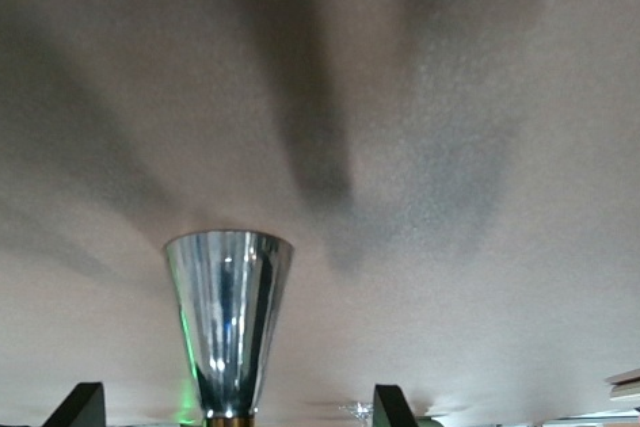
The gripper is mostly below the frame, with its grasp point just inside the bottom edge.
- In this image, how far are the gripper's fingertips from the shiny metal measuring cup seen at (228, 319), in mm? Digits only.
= 37
